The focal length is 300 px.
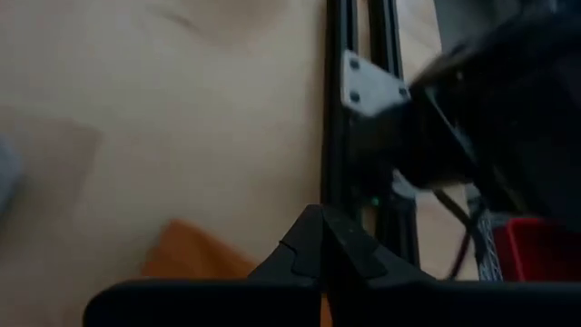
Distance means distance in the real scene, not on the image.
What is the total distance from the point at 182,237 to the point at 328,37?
202 millimetres

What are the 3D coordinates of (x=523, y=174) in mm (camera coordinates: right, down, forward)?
(87, 4, 111)

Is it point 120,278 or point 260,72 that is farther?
point 260,72

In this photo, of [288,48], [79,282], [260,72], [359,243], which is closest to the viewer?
[359,243]

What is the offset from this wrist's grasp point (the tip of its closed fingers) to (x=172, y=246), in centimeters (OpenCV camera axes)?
(-6.5, 1.9, 2.5)

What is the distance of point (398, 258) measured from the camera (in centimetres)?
6.6

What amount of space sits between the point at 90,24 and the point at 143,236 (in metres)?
0.115

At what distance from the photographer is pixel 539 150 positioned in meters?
0.098

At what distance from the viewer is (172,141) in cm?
16.0

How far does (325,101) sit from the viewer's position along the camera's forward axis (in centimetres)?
23.1

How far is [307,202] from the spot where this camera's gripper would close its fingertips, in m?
0.087

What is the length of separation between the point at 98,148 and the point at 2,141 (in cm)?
3.4

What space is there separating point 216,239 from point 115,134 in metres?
0.072

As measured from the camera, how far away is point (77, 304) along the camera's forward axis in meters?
0.120

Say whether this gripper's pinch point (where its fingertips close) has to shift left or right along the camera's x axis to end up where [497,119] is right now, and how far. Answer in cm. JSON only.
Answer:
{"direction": "right", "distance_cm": 6.1}

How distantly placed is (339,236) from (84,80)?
0.147 meters

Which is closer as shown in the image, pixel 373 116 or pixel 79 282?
pixel 79 282

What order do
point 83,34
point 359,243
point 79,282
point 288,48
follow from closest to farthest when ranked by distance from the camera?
point 359,243, point 79,282, point 83,34, point 288,48

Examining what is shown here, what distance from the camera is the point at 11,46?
133 mm

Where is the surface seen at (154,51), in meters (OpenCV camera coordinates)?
(-0.080, -0.065, 0.169)

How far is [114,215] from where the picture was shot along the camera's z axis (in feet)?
0.444

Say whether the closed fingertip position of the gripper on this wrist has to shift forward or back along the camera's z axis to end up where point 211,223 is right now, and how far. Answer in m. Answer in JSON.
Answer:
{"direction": "forward", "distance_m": 0.048}

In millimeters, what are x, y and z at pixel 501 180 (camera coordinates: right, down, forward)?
(92, 7, 129)

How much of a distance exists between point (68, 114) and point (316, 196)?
144mm

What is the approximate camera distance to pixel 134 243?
0.137 metres

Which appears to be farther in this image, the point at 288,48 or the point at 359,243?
the point at 288,48

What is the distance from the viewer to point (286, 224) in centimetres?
18.2
